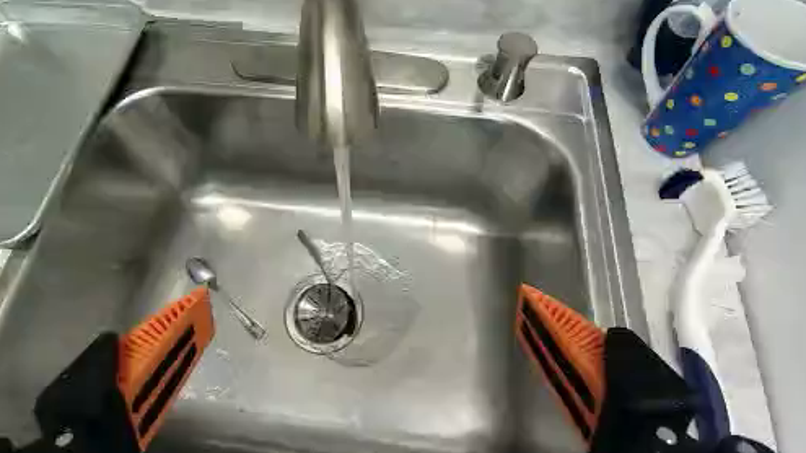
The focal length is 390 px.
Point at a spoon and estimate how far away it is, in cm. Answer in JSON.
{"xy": [201, 272], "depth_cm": 58.0}
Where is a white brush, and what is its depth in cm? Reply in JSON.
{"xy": [728, 199], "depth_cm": 35.9}
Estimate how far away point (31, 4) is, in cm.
50.3
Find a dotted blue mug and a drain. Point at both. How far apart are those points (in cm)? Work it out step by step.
Dotted blue mug: pixel (757, 52), depth ≈ 30.5 cm
Drain: pixel (323, 313), depth ≈ 57.5 cm
Offset in the image plane ≈ 47.0 cm
Depth offset = 57.5 - 30.5 = 27.0 cm
Distance = √(offset in the image plane² + depth offset²) = √(47.0² + 27.0²) = 54.2 cm
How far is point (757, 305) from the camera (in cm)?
34.8
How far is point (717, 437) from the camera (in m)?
0.30
